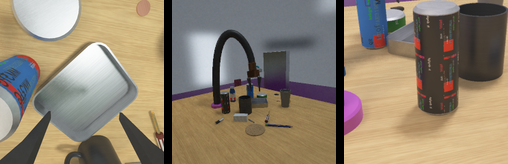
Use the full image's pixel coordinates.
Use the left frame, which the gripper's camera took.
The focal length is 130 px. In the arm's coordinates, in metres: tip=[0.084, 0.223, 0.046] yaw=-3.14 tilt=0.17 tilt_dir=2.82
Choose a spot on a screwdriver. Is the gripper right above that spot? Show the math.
Screwdriver: at (158, 133)
Where the gripper would land: (75, 87)
Offset right in the image ≈ 0.189 m
Offset up in the image ≈ -0.114 m
Image right, in the arm's axes = (cos(yaw), sin(yaw)) = (cos(-3.14), sin(-3.14)) = (-1.000, -0.002)
Image up, in the arm's axes = (-sin(yaw), cos(yaw)) = (0.002, -1.000)
Move = offset right · image right + offset up · image up = 0.189 · (-1.000, -0.002) + (-0.114) · (0.002, -1.000) = (-0.189, 0.114) m
Target = tip + move = (0.084, 0.223) + (-0.189, 0.114) = (-0.105, 0.337) m
Length of the move = √((-0.189)² + 0.114²) = 0.221 m
Lined up (within 0.02 m)? 0.221 ≥ 0.02, so no
